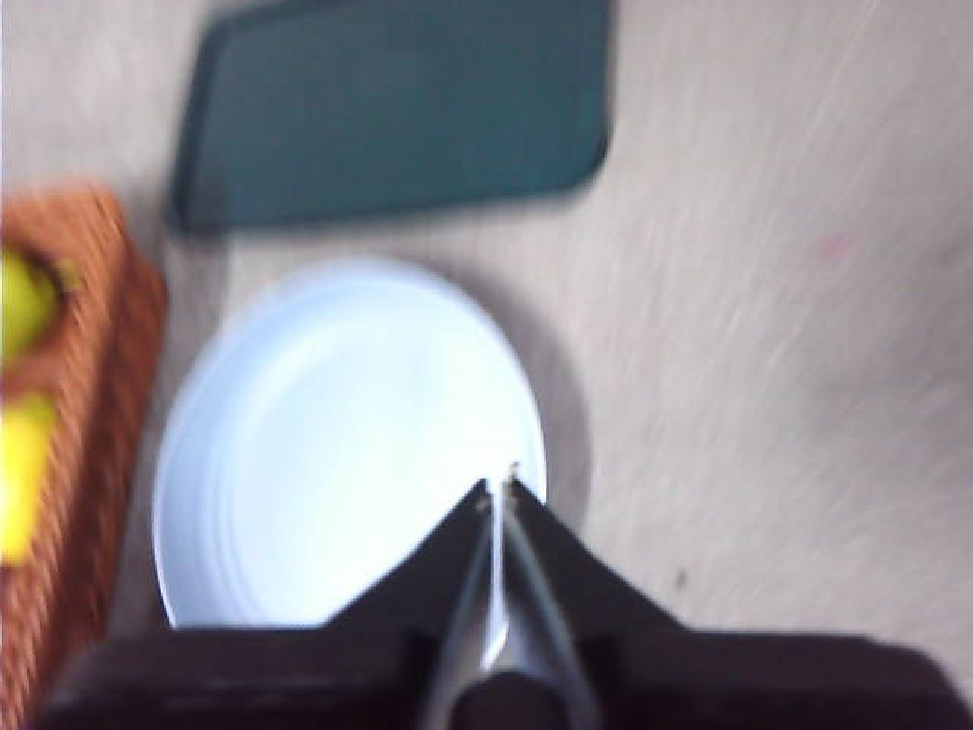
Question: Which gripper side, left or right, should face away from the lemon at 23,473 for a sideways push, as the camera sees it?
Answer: Right

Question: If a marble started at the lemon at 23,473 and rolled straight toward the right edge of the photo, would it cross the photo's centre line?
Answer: Yes

